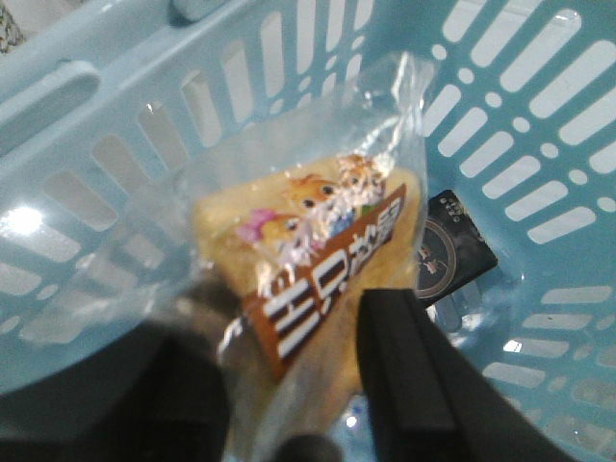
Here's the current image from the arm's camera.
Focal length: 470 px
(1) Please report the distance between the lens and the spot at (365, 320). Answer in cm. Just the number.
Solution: 10.5
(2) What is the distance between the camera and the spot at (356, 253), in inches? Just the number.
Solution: 4.4
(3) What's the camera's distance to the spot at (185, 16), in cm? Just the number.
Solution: 15.3
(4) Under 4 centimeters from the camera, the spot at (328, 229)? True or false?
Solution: false
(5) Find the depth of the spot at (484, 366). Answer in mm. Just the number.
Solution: 271
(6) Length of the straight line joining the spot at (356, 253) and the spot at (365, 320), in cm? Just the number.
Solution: 1.6
